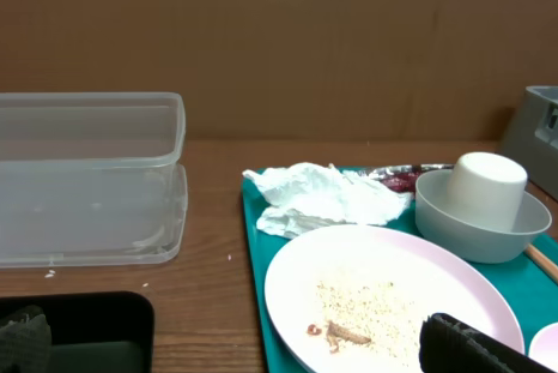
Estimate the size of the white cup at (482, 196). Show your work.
Actual span ≈ 6.9 cm
Opposite edges: (473, 225), (497, 154)
Span in pixels = √((497 − 473)² + (225 − 154)²) = 75 px
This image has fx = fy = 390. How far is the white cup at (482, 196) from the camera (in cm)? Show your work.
Distance from the camera = focal length × actual span / span in pixels = 390 × 6.9 / 75 = 35.9 cm
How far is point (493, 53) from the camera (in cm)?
57.8
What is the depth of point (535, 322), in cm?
30.7
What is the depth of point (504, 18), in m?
0.552
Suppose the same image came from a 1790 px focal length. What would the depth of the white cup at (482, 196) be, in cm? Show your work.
Distance from the camera = focal length × actual span / span in pixels = 1790 × 6.9 / 75 = 164.7 cm
